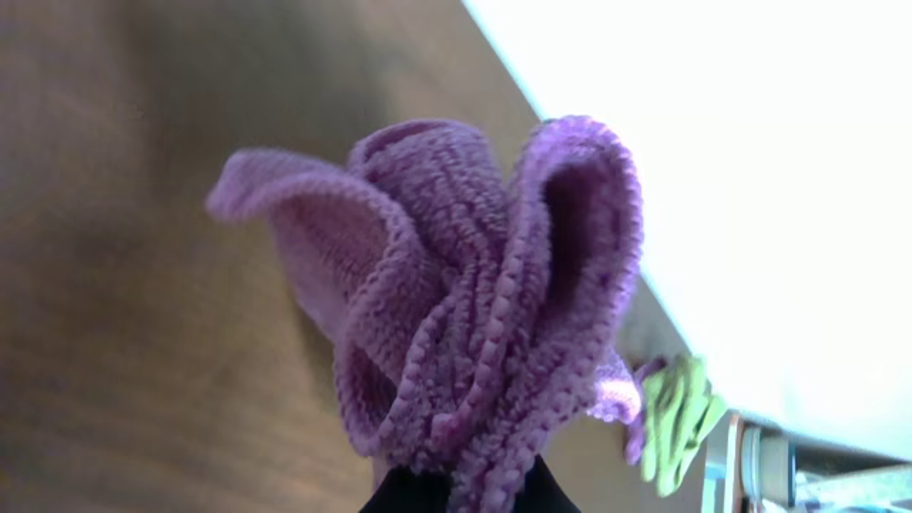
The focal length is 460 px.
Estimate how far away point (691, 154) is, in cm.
43.4
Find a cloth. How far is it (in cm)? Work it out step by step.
Location: (686, 411)
Edge pixels: (681, 480), (686, 356)
Apparent size = √((686 − 681)² + (480 − 356)²) = 124 px
Real size ≈ 15.5 cm
Depth = focal length × real size ÷ apparent size = 460 × 15.5 ÷ 124 = 57.5 cm
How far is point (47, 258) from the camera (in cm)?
15.0
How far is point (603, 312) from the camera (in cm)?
7.2
